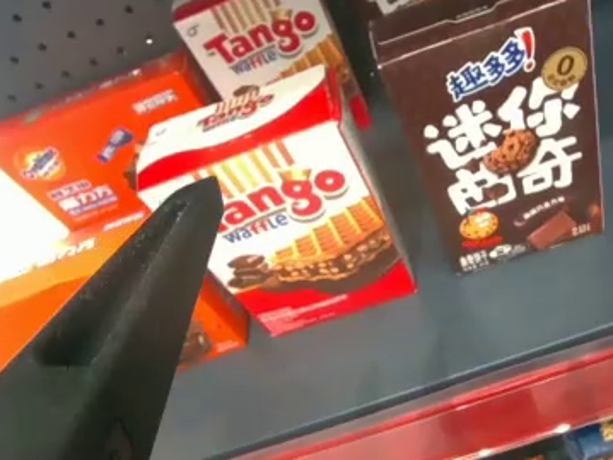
Camera distance of pixel (113, 77)?
Answer: 0.460 m
Camera distance of pixel (214, 86)?
Answer: 0.453 m
Camera distance of pixel (374, 416)?
Answer: 0.299 m
